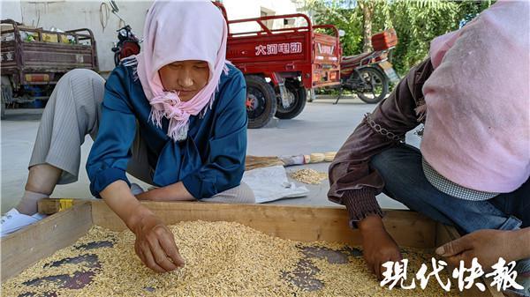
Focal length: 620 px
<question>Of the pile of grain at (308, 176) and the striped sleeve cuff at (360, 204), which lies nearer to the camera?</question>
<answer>striped sleeve cuff</answer>
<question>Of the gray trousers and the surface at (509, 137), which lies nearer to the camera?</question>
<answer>surface at (509, 137)</answer>
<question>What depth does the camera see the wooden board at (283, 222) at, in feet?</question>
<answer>6.2</answer>
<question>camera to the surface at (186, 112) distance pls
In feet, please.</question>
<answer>6.7</answer>
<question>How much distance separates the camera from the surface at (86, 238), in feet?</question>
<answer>6.4</answer>
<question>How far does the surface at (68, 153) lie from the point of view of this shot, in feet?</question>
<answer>6.8</answer>
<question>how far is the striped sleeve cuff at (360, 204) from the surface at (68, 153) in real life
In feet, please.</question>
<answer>3.2</answer>
